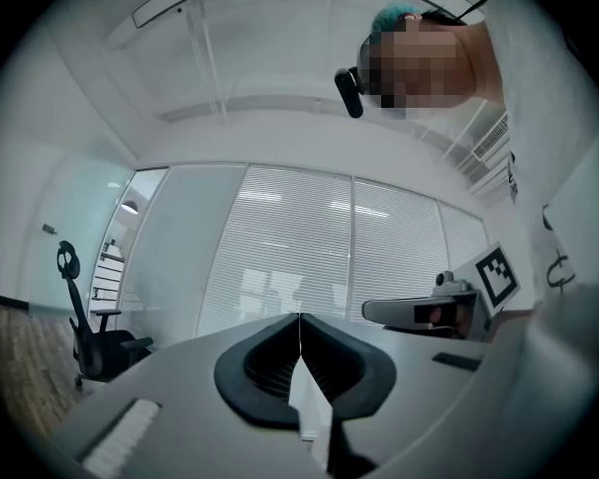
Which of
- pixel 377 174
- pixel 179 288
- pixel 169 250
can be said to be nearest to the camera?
pixel 179 288

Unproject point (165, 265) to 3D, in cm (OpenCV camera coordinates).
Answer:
(-123.6, 24.1, 109.0)

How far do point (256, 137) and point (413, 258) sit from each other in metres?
2.164

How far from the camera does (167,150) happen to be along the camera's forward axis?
1581mm

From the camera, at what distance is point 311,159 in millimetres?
1477

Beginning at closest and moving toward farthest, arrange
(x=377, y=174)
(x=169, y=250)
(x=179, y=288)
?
(x=179, y=288), (x=169, y=250), (x=377, y=174)

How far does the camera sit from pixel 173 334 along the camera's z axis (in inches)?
35.31

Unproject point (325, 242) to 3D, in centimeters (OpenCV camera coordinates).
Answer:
(21.1, 2.8, 121.3)

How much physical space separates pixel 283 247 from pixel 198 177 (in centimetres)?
129.6

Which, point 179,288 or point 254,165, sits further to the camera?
point 254,165

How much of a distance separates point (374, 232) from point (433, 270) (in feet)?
2.353

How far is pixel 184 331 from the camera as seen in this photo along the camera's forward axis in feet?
3.004

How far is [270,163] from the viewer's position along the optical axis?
4.764 feet

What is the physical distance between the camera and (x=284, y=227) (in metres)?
1.249

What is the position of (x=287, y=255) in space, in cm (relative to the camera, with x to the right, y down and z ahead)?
(-9.3, 12.9, 116.7)

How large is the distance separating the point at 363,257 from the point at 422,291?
0.652 metres

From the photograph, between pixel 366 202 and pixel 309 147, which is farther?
pixel 309 147

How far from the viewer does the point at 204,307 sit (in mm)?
999

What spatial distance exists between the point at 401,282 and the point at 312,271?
77.7 centimetres

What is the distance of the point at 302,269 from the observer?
3.720ft

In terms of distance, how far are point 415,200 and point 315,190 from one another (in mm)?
1127

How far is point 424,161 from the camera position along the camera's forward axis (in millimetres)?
1565

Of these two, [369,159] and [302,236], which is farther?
[369,159]
